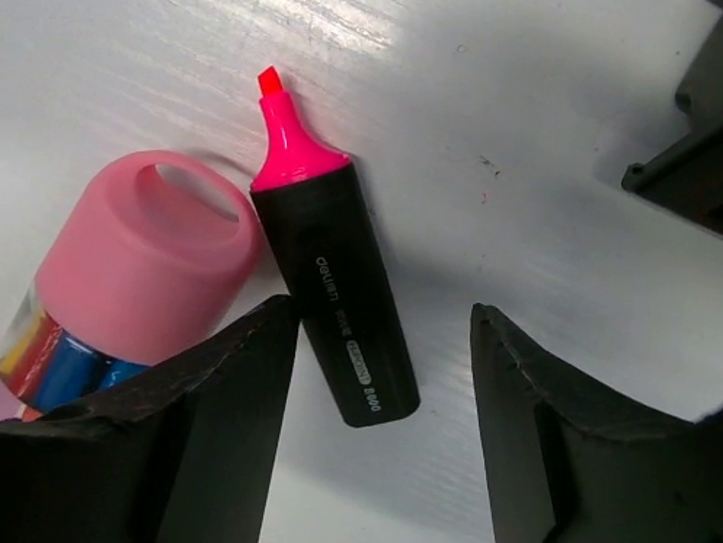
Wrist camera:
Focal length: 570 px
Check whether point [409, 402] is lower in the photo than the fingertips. yes
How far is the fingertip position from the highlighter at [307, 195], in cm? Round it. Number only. 4
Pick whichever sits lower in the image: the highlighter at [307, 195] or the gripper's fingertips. the gripper's fingertips
